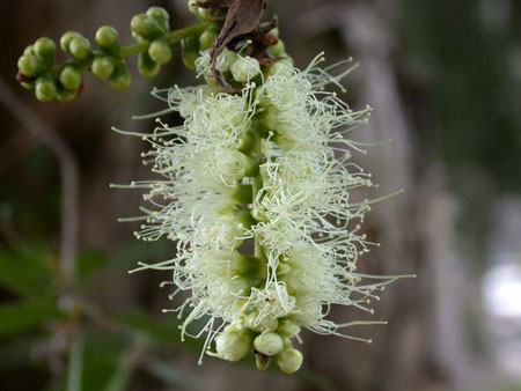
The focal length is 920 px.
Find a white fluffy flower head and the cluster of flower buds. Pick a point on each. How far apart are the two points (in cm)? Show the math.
White fluffy flower head: at (261, 206), depth ≈ 13.8 cm
Cluster of flower buds: at (103, 56), depth ≈ 13.8 cm
Offset across the image ≈ 3.3 cm
Depth offset = 13.8 - 13.8 = 0.0 cm
Total distance = sqrt(offset across the image^2 + depth offset^2) = sqrt(3.3^2 + 0.0^2) = 3.3 cm
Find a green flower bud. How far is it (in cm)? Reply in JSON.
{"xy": [234, 344], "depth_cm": 13.2}
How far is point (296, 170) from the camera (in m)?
0.142
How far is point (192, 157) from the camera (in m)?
0.146
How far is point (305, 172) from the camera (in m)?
0.144
